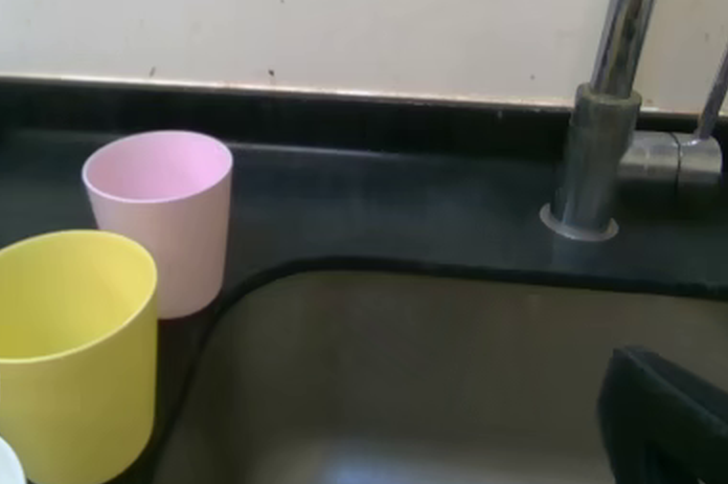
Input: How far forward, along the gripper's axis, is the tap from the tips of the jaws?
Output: 25.7 cm
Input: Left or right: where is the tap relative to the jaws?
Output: right
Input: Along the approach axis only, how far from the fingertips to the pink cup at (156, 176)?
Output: 22.2 cm
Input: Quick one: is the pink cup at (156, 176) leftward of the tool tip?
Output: yes
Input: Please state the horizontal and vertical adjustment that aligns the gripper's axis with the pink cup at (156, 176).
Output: left 8.5 cm and down 9.9 cm
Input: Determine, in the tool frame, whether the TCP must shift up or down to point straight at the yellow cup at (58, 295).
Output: down
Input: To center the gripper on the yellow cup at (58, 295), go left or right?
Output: left
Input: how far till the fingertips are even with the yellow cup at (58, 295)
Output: 13.0 cm
